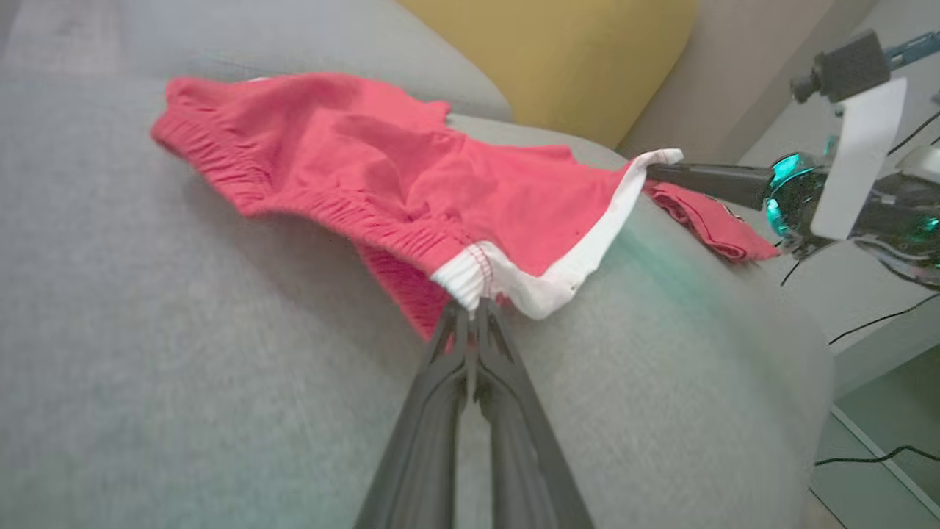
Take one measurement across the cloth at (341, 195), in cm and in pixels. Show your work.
Real span ≈ 23.8 cm
Edge pixels: (189, 161), (603, 254)
Span in the image = √((603 - 189)² + (254 - 161)²) = 424 px
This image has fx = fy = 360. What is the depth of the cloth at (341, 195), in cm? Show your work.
Distance from the camera = focal length × real span / span in the image = 360 × 23.8 / 424 = 20.2 cm
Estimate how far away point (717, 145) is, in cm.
80.7
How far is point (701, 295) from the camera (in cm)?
31.1
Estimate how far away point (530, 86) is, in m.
0.700
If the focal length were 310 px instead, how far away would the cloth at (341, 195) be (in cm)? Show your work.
Distance from the camera = focal length × real span / span in the image = 310 × 23.8 / 424 = 17.4 cm
